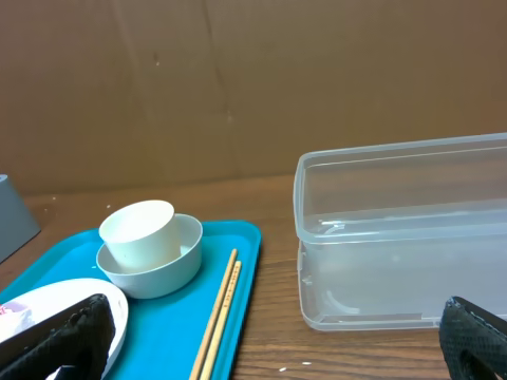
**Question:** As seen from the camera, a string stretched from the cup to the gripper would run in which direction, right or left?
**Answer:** right

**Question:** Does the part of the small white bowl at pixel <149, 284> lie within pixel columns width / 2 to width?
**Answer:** no

